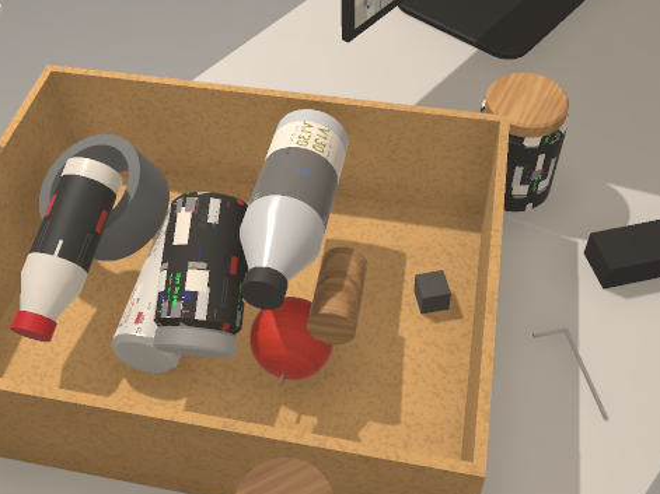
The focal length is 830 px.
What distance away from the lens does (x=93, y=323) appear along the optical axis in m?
0.688

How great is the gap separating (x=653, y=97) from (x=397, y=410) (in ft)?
1.457

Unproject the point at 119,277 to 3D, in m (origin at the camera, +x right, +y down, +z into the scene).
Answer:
(-0.182, 0.027, 0.716)

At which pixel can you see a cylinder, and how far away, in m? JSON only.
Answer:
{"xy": [338, 295], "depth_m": 0.596}

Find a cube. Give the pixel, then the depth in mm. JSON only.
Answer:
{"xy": [432, 291], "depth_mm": 673}

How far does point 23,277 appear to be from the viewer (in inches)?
23.71

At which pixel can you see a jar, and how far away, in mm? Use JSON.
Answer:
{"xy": [530, 135], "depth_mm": 675}

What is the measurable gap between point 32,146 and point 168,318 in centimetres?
22.6

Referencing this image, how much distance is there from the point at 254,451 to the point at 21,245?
1.026 feet

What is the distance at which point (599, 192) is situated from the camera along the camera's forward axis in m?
0.768

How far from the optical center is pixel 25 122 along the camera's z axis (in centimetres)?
67.9

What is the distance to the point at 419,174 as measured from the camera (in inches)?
28.50

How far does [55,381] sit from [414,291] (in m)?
0.298

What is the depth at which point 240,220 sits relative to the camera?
0.607 m

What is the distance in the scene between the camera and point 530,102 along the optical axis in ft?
2.241

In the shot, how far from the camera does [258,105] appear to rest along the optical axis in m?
0.694

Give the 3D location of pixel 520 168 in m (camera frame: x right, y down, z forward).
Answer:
(0.161, -0.067, 0.703)
